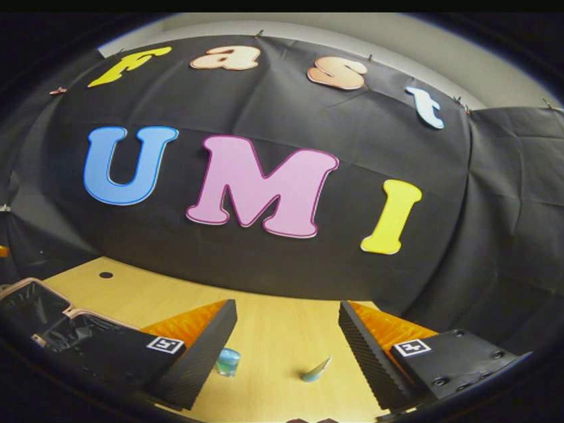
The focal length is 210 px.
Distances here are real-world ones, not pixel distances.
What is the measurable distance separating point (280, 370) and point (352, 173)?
630mm

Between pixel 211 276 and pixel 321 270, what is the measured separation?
1.215ft

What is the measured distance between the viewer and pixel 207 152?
0.509 m

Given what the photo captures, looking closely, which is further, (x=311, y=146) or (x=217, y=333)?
(x=311, y=146)

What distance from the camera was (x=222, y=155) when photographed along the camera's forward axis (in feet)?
1.692

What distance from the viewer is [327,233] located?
2.006 feet

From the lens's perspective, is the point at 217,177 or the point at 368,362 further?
the point at 217,177

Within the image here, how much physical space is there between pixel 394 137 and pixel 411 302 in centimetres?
86.5

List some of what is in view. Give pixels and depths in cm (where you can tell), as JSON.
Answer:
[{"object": "open suitcase", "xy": [35, 305]}, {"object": "teal tube", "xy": [317, 370], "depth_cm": 27.0}, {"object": "small teal jar", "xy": [227, 362]}, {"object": "light wooden table", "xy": [273, 339], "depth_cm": 44.0}]

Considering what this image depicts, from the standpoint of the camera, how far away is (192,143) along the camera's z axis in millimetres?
496

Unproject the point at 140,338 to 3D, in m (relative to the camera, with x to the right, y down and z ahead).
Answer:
(-0.069, 0.064, 0.057)

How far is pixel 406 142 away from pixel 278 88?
0.470 meters

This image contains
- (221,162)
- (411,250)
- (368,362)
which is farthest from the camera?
(411,250)

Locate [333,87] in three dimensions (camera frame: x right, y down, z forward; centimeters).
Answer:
(15.7, -46.4, 50.8)

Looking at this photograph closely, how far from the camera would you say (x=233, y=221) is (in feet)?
1.864

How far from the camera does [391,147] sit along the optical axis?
568mm

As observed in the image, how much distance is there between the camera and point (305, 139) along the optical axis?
0.536 meters

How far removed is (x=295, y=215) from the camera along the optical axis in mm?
583
